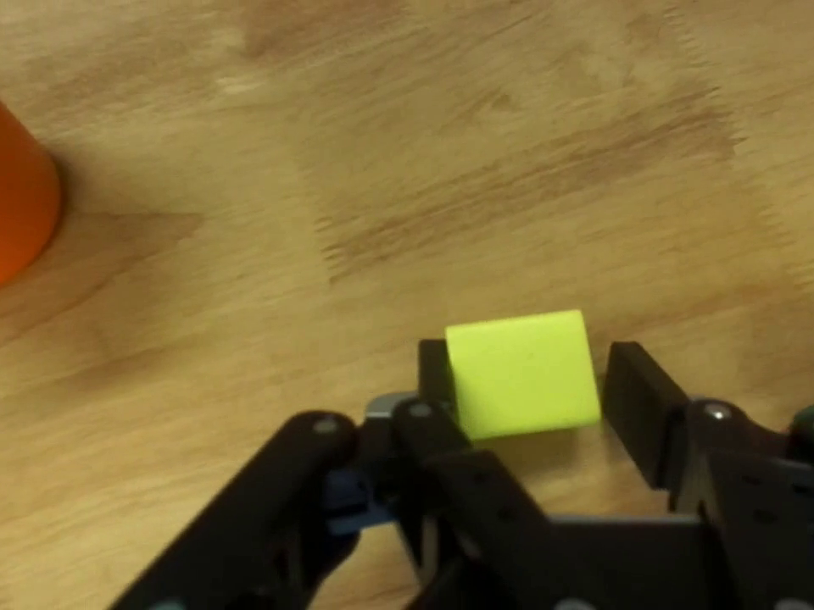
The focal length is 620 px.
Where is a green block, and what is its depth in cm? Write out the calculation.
Location: (521, 357)
Edge pixels: (516, 318), (530, 431)
Apparent size = sqrt((530 - 516)**2 + (431 - 318)**2) = 114 px
Physical size ~ 2.8 cm
Distance from the camera = focal length * physical size / apparent size = 620 * 2.8 / 114 = 15.2 cm
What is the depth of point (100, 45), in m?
0.216
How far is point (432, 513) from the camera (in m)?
0.101
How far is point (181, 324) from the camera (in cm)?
18.8
